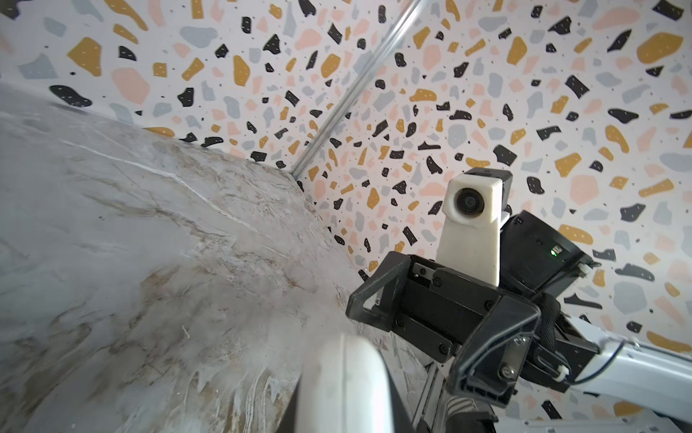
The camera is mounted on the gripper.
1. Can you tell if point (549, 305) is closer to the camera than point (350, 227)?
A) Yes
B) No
A) Yes
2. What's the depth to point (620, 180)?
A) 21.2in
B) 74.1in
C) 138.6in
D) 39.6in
A) 21.2in
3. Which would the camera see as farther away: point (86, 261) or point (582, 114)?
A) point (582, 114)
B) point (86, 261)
A) point (582, 114)
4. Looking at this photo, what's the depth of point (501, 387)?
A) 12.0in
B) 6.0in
B) 6.0in
